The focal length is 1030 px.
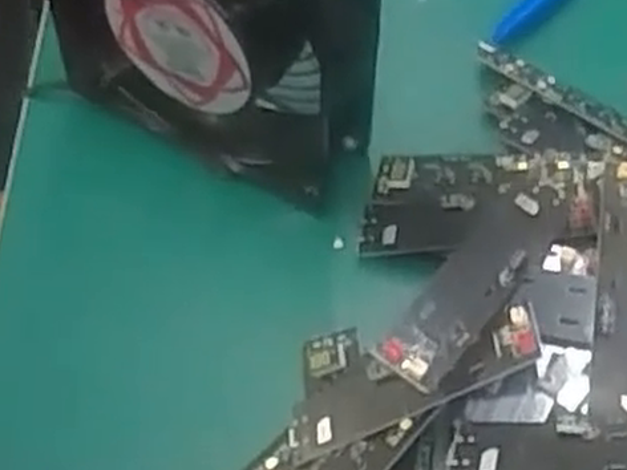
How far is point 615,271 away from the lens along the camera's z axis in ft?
1.033

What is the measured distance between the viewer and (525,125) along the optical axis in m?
0.411

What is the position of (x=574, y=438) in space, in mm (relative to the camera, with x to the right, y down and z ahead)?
(80, 62, 308)

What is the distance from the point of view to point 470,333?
332 mm

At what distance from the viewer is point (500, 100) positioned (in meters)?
0.419

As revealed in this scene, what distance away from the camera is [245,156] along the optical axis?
0.419 meters

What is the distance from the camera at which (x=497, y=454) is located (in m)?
0.311

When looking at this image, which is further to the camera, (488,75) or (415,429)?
(488,75)

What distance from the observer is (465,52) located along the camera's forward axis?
447 mm

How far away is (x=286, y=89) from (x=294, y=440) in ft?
0.482

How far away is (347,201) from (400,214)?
0.91 inches

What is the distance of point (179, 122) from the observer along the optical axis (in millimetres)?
436

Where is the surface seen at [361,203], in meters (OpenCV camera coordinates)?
(0.020, -0.012, 0.409)

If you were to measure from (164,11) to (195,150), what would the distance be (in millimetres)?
74

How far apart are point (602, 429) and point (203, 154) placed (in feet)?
0.650

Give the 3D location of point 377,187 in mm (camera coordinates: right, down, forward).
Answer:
(26, -19, 411)

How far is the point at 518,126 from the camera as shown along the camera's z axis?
41.1cm

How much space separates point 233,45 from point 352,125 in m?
0.068

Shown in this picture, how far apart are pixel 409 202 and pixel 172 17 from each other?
11.1cm

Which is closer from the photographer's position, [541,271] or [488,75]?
[541,271]
